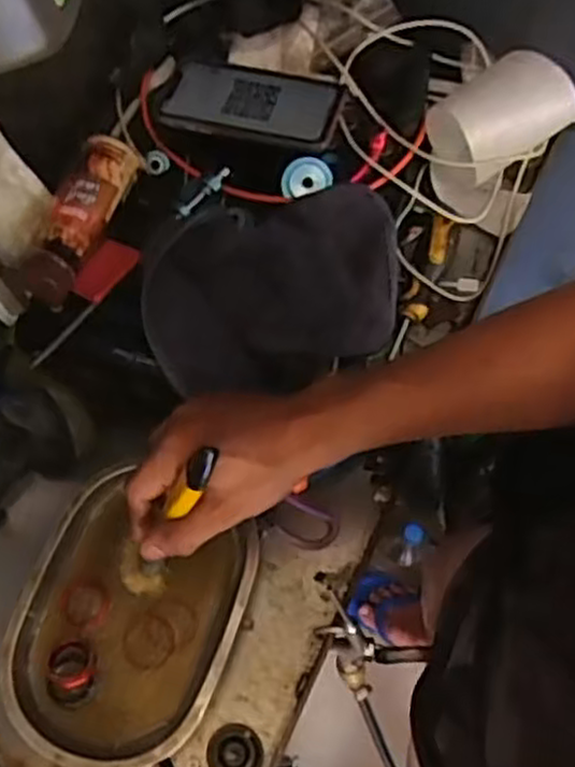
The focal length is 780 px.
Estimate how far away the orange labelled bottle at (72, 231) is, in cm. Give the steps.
Edges: (122, 141), (31, 298)
Actual size ≈ 14.5 cm
Size in pixels = sqrt((122 - 31)^2 + (298 - 141)^2) = 181 px
Depth = focal length * actual size / size in pixels = 780 * 14.5 / 181 = 62.5 cm
